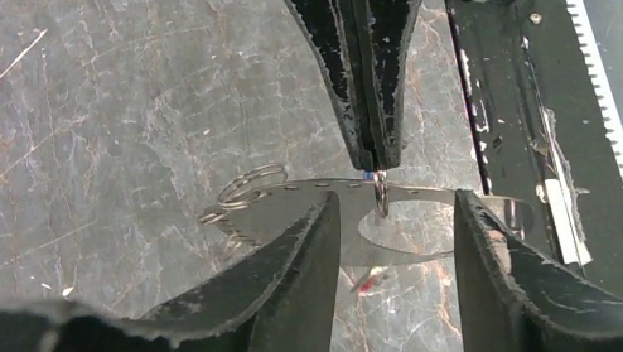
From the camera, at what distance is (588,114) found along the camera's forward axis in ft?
1.447

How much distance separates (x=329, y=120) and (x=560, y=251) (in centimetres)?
21.9

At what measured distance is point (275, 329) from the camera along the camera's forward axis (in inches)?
3.11

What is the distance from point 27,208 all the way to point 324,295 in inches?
16.64

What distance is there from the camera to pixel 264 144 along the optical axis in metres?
0.472

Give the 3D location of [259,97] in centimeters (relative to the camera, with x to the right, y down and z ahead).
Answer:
(-4.4, -6.9, 48.7)

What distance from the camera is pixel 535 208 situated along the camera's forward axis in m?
0.426

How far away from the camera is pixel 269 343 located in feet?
0.246

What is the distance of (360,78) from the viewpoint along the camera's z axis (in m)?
0.114

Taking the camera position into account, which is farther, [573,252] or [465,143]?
[465,143]

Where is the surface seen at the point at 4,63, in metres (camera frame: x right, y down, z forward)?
(-0.268, -0.101, 0.525)

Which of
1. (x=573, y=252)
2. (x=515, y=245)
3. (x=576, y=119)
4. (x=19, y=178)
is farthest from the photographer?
(x=19, y=178)

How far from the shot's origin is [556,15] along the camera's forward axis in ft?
1.554

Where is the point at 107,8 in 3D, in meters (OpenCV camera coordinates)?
(-0.187, -0.157, 0.533)

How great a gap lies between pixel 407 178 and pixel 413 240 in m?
0.052

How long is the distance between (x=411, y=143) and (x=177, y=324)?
40.0cm

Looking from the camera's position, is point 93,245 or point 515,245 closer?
point 515,245

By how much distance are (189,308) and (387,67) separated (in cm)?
6.0

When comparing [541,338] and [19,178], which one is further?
[19,178]

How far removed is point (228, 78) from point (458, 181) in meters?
0.220

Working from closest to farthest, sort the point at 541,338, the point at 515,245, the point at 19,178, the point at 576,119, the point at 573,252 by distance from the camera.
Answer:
the point at 541,338 → the point at 515,245 → the point at 573,252 → the point at 576,119 → the point at 19,178

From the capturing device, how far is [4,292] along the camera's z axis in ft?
1.509

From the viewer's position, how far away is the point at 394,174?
45.1cm
